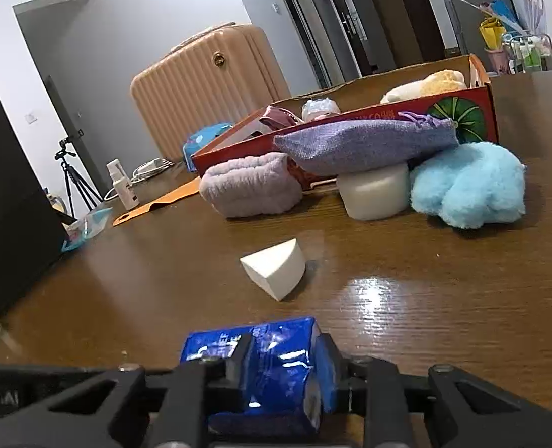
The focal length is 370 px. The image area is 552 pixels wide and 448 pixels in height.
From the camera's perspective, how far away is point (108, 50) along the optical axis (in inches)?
129.23

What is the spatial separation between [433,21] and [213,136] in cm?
438.1

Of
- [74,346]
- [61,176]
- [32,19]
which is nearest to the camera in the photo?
[74,346]

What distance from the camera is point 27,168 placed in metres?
0.564

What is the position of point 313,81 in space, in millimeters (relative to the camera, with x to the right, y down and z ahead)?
(356, -1402, 3480)

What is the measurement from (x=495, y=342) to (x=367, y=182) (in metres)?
0.158

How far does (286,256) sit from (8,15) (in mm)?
3451

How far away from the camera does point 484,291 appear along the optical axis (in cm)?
17.5

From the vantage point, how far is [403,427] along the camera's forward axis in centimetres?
6.0

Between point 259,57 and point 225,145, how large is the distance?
31.3cm

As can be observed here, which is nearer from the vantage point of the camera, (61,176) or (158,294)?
(158,294)

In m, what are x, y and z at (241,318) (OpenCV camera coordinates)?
(-0.023, 0.062, 0.241)

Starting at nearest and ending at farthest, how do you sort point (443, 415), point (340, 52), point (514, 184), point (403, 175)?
point (443, 415), point (514, 184), point (403, 175), point (340, 52)

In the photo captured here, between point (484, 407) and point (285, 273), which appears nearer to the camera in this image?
point (484, 407)

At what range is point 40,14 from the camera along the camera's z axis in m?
2.914

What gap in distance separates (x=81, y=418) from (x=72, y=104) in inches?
188.04

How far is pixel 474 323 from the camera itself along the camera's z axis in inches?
6.31

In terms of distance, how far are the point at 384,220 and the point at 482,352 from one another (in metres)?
0.147

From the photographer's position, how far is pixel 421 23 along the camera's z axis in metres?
3.856

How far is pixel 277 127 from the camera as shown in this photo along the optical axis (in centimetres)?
49.5

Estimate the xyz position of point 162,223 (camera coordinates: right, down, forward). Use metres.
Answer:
(-0.156, -0.002, 0.502)

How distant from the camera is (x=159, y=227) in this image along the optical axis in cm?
48.9

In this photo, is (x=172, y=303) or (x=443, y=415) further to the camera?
(x=172, y=303)
